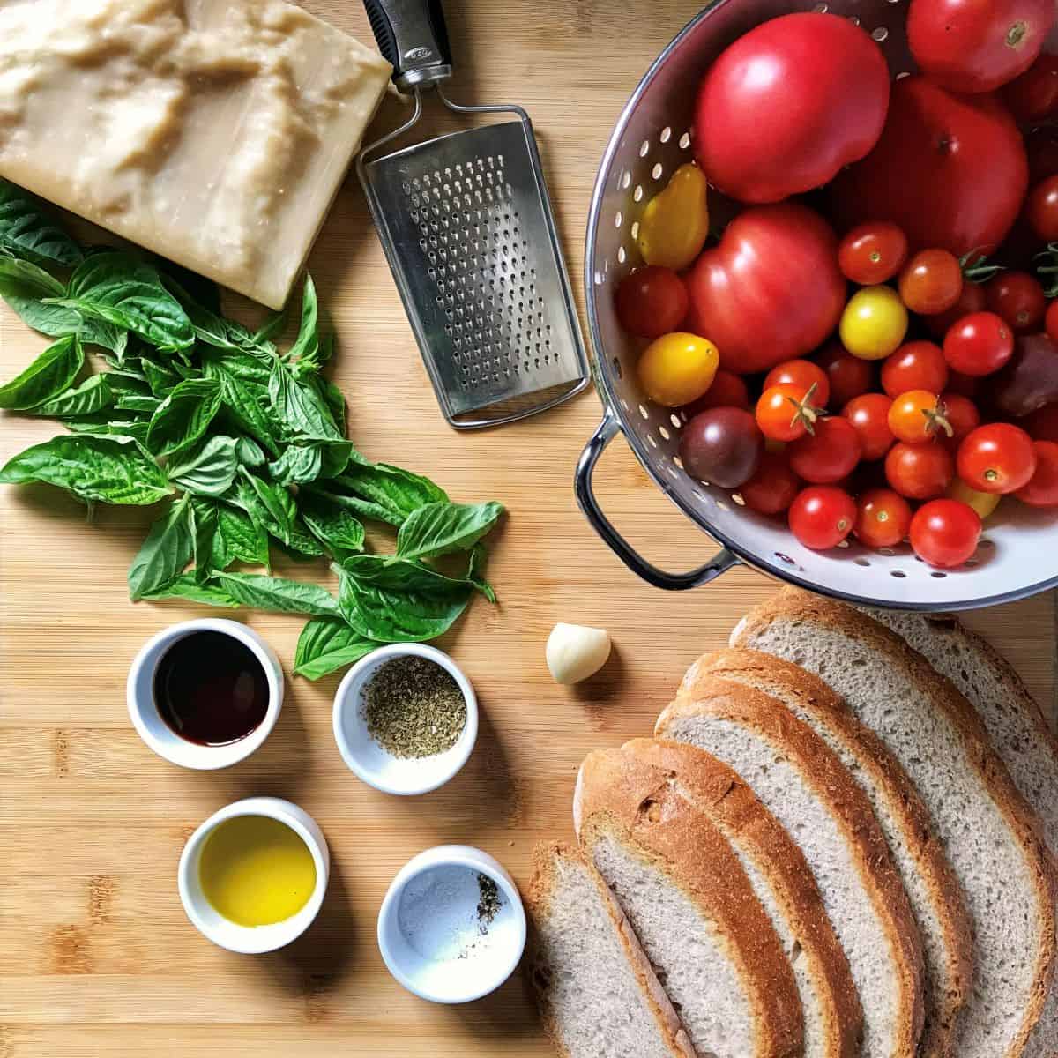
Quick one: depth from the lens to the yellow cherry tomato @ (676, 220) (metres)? 0.707
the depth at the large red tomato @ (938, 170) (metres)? 0.688
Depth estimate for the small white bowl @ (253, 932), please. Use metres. 0.777
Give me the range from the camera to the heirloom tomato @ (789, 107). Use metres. 0.659
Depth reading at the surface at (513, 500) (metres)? 0.800
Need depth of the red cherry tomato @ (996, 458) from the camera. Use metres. 0.676
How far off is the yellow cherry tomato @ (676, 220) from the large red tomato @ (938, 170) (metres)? 0.116
